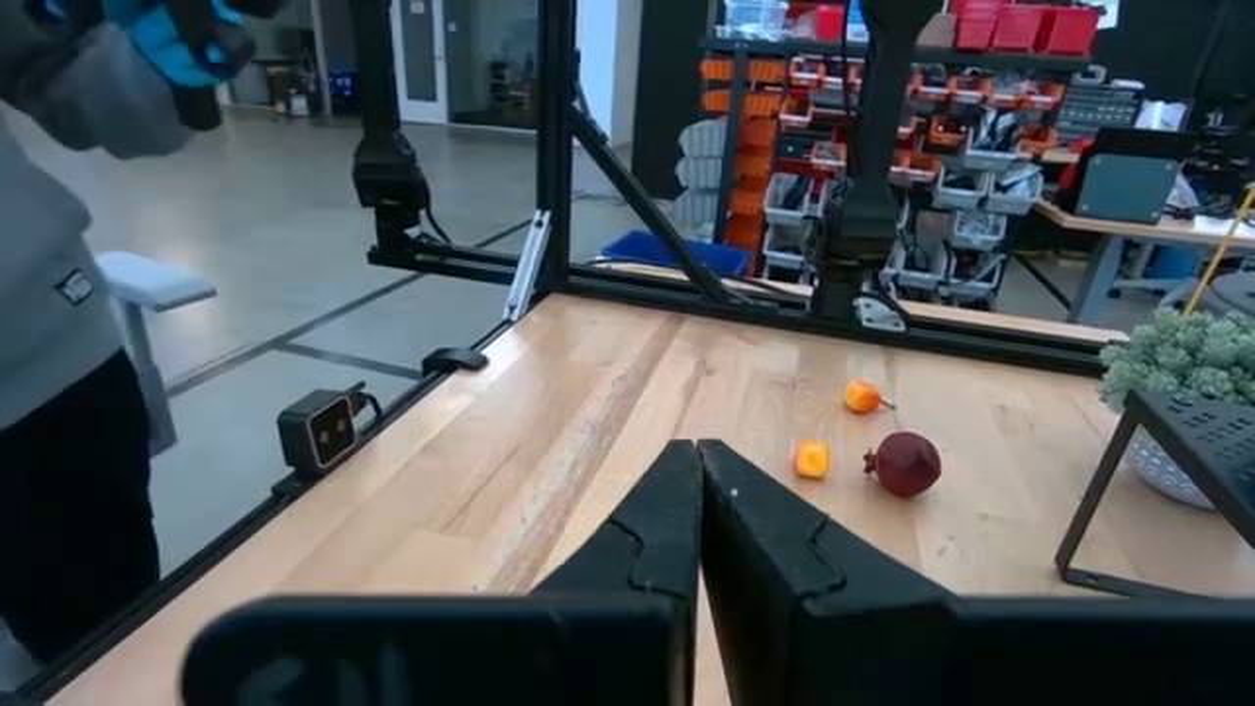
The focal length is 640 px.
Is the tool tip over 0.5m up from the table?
nope
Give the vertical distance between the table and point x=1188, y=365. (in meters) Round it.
Its height is 0.11m.
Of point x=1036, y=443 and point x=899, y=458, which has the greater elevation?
It's point x=899, y=458.
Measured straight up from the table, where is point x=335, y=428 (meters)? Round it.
It's 0.03m up.
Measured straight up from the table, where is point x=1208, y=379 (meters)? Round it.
Its height is 0.11m.
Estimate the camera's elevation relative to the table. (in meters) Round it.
It's 0.29m up.
